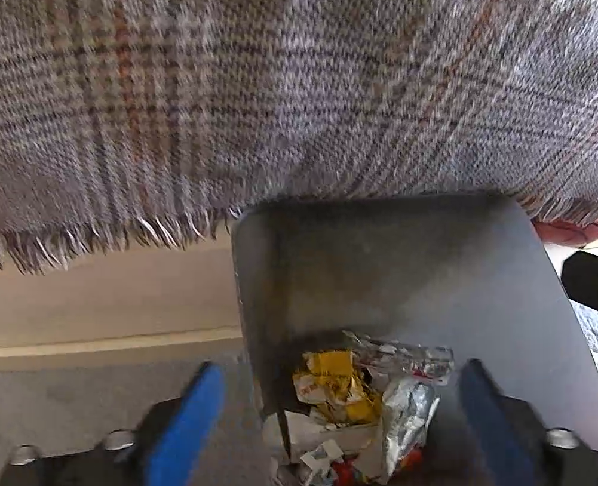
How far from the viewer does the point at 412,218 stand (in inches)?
7.92

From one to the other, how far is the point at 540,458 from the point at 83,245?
208mm

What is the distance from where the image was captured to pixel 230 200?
0.177 m

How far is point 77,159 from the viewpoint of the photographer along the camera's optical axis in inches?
5.10

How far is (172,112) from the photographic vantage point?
12.5 centimetres

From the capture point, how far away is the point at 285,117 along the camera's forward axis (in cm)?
13.8

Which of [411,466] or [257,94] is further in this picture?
[411,466]

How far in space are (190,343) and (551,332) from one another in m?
0.314

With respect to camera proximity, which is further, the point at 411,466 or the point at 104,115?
the point at 411,466

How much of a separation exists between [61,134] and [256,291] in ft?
0.367

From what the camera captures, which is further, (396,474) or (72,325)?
(72,325)

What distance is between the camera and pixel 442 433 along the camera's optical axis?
29.3 cm

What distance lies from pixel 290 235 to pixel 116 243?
0.093m

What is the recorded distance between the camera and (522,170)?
19.1cm

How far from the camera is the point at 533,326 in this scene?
0.169 m

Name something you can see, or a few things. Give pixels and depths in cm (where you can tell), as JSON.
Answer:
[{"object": "grey plaid cloth", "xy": [283, 64], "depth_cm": 11.7}, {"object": "grey square trash bin", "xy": [402, 255]}]

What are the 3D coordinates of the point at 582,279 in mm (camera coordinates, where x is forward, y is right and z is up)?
(100, 98, -11)

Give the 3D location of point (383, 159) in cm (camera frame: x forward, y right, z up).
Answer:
(17.0, 3.9, 4.0)
